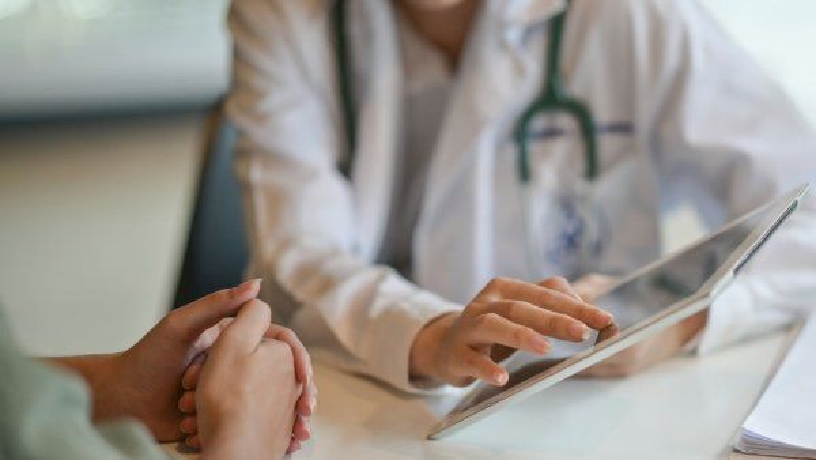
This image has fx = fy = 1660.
End to end, the digital tablet spans about 23 cm.
